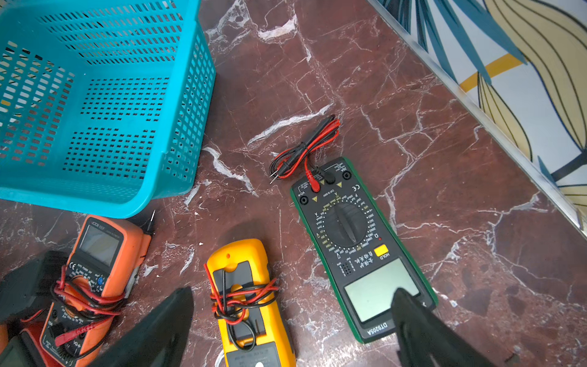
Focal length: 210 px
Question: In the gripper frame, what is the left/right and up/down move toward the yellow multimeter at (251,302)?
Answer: Left 0.040 metres, then down 0.111 metres.

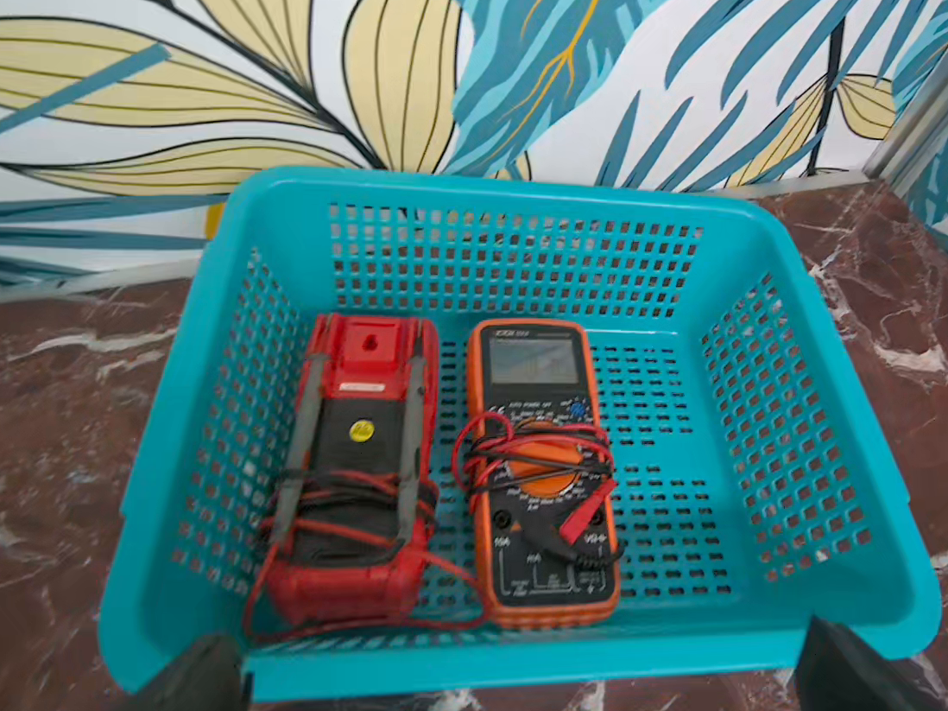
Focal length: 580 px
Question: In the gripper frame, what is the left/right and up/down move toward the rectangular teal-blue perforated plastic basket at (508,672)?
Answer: Left 0.006 metres, then down 0.123 metres.

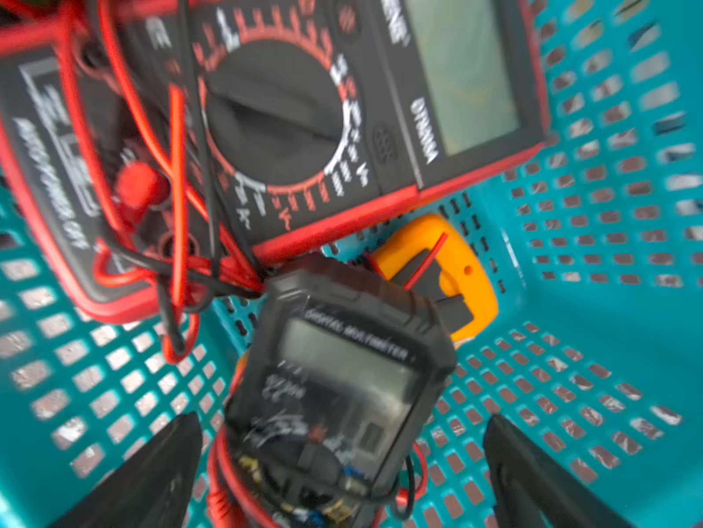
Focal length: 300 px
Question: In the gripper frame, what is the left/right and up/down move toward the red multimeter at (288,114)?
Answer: Left 0.017 metres, then up 0.084 metres.

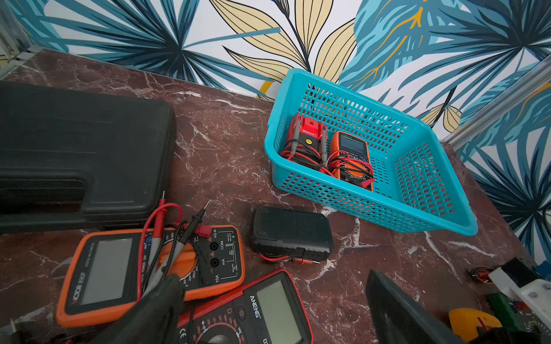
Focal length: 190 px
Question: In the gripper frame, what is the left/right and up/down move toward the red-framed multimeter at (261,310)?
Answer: Left 0.015 metres, then down 0.146 metres.

